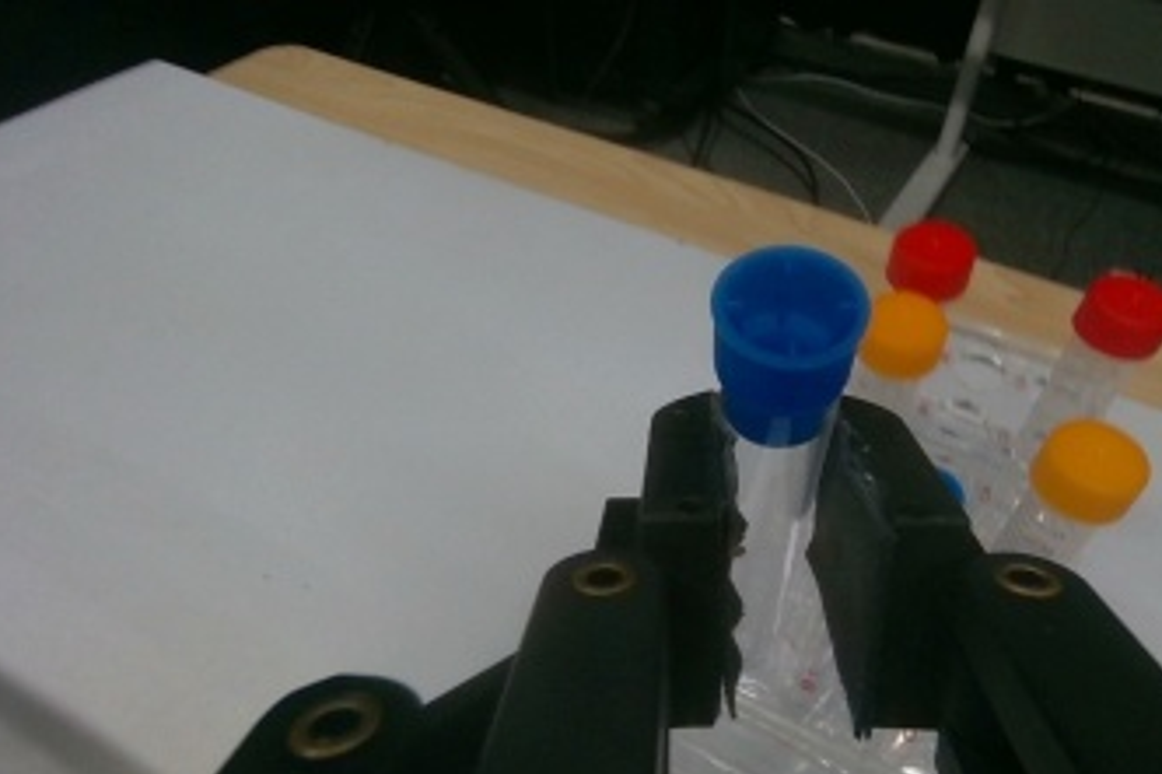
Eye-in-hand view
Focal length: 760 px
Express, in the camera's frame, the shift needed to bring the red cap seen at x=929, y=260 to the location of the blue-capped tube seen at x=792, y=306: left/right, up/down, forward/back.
49 millimeters left, 29 millimeters down, 116 millimeters back

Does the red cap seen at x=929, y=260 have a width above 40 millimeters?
no

